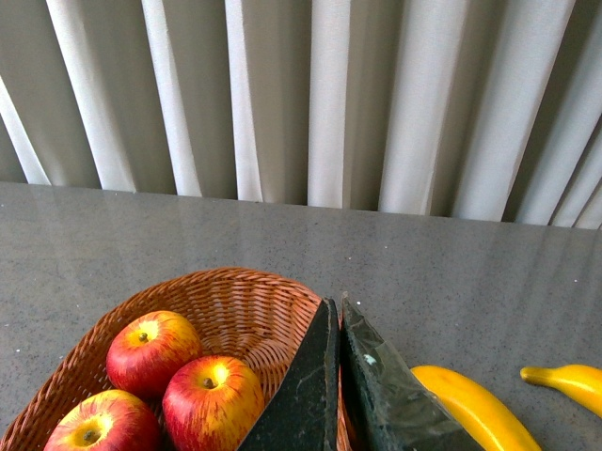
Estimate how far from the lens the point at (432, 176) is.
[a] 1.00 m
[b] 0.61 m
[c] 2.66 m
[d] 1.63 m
[b] 0.61 m
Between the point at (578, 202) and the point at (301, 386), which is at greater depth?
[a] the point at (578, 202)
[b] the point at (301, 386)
[a] the point at (578, 202)
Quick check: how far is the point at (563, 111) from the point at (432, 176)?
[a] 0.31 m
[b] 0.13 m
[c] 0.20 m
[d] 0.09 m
[c] 0.20 m
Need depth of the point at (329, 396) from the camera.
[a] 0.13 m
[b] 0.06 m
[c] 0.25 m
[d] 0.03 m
[b] 0.06 m
